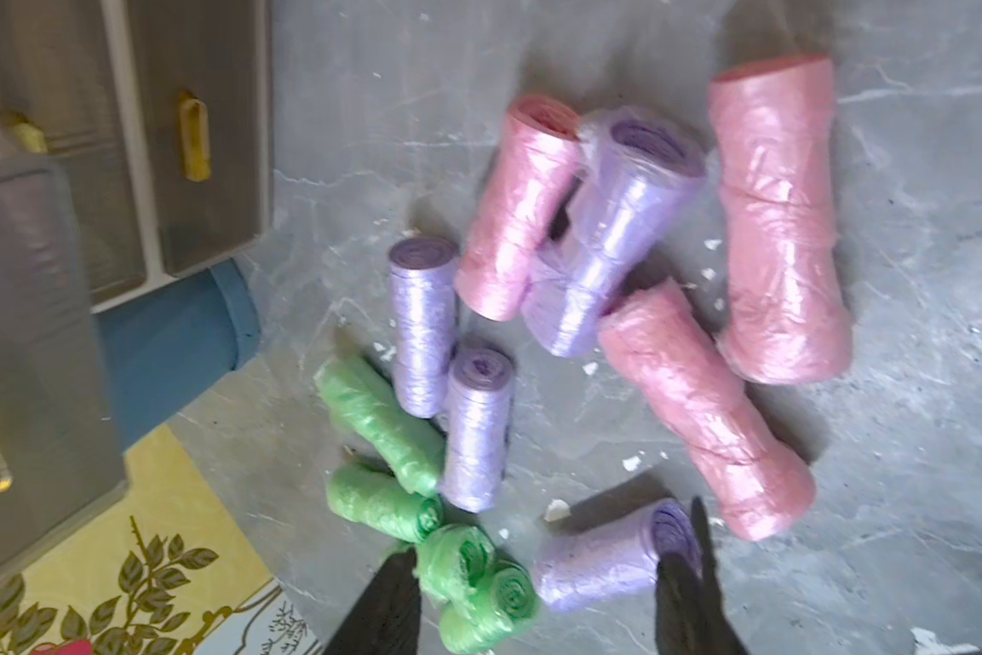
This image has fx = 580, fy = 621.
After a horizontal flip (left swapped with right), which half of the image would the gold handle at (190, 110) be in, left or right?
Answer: right
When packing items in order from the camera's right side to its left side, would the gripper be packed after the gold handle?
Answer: no
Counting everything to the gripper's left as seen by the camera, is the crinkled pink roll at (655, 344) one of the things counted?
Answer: no
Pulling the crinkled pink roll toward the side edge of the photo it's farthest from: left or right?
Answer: left
